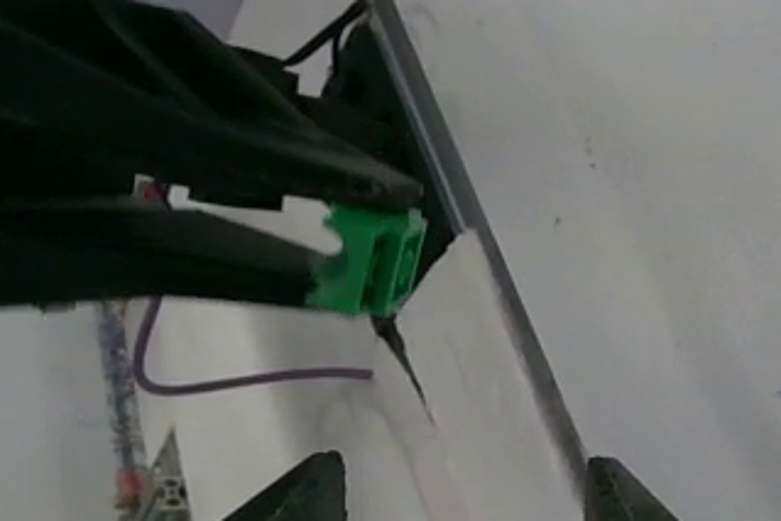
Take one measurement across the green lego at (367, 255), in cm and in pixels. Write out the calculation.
Actual span ≈ 1.9 cm
Opposite edges: (355, 315), (377, 214)
Apparent span = sqrt((377 - 355)^2 + (315 - 214)^2) = 103 px
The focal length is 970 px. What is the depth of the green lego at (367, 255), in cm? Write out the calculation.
Distance from the camera = focal length * actual span / apparent span = 970 * 1.9 / 103 = 17.9 cm
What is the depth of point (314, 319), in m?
0.722
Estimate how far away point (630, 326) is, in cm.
43.5
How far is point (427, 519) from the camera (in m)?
0.585
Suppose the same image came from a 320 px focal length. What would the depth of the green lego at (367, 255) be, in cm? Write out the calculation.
Distance from the camera = focal length * actual span / apparent span = 320 * 1.9 / 103 = 5.9 cm
